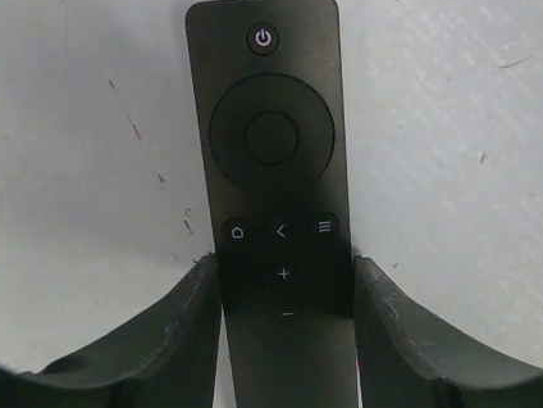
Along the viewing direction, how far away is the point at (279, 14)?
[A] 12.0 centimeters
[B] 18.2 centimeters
A
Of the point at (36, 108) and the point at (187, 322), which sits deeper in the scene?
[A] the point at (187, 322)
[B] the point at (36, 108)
B
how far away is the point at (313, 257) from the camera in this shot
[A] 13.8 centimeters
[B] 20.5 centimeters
A
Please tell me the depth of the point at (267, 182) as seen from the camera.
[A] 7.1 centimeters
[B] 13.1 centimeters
B
